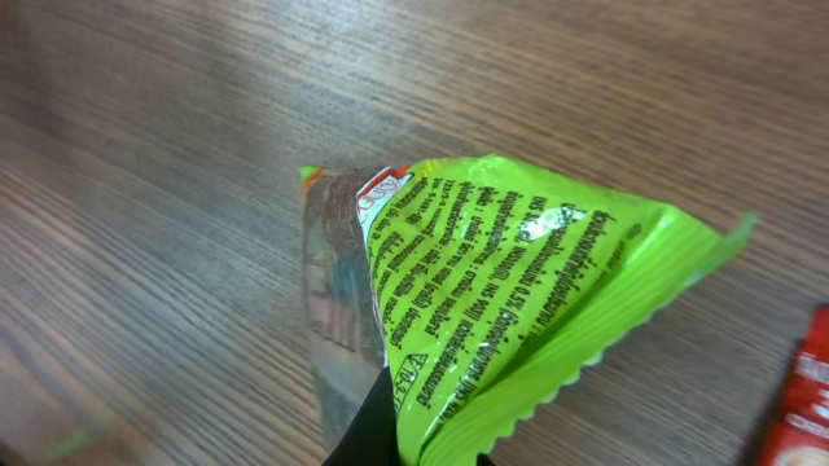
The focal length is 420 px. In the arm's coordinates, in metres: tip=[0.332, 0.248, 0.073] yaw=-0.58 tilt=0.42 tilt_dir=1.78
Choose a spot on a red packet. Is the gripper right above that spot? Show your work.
Red packet: pixel (798, 439)
Where the gripper would land: (472, 288)
Gap right in the image ≈ 0.114 m
Gap up in the image ≈ -0.041 m
Image right, in the arm's axes = (cos(yaw), sin(yaw)) = (cos(-0.58), sin(-0.58)) = (0.836, -0.548)
Image up, in the arm's axes = (-sin(yaw), cos(yaw)) = (0.548, 0.836)
Move = gap right × image right + gap up × image up = 0.114 × (0.836, -0.548) + (-0.041) × (0.548, 0.836) = (0.073, -0.097) m
New position = tip + move = (0.332, 0.248) + (0.073, -0.097) = (0.405, 0.151) m
Length of the move = √(0.073² + (-0.097)²) = 0.121 m
Lined up (within 0.02 m)? 0.121 ≥ 0.02, so no
